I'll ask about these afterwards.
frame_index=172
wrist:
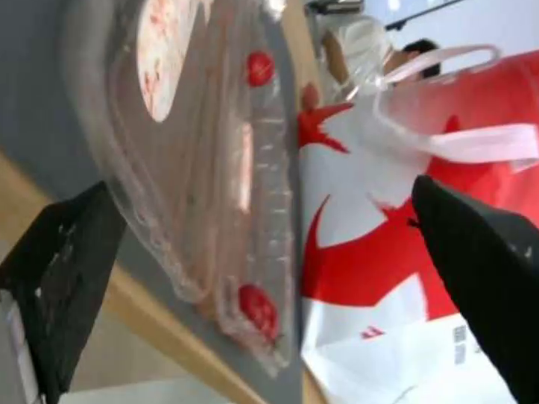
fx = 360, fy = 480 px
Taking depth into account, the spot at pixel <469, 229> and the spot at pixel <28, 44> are 14.4cm apart.
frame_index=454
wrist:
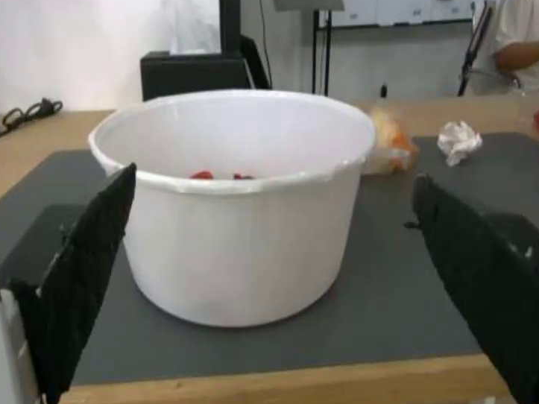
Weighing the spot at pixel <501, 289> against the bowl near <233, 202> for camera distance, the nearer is the spot at pixel <501, 289>.
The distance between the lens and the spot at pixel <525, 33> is 184.9cm.
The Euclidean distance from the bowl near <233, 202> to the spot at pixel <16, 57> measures 77.2cm.
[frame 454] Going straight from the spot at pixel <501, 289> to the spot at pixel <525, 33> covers 222.7cm.
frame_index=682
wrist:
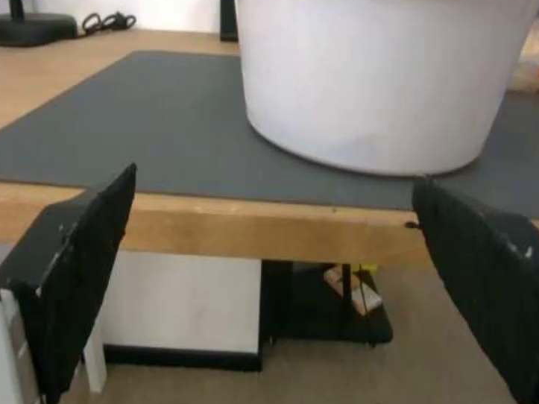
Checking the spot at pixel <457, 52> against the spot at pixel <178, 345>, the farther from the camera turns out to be the spot at pixel <178, 345>.
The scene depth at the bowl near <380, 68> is 20.9cm.
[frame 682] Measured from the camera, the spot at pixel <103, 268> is 10.4cm away.
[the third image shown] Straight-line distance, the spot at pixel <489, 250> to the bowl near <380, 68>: 13.4cm.
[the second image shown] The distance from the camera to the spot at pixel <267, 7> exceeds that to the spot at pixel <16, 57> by 198.8cm.
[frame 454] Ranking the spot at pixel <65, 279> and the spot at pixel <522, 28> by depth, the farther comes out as the spot at pixel <522, 28>.
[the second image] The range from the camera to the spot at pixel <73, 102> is 77.4cm.
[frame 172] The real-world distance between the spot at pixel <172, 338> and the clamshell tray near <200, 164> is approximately 7.4cm.
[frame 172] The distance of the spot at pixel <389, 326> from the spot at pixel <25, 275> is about 33.7cm.
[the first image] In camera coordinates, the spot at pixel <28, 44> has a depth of 11.6cm.
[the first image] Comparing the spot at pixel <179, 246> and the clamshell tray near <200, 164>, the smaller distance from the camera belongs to the spot at pixel <179, 246>.
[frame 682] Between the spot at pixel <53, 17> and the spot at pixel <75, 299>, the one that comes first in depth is the spot at pixel <75, 299>.
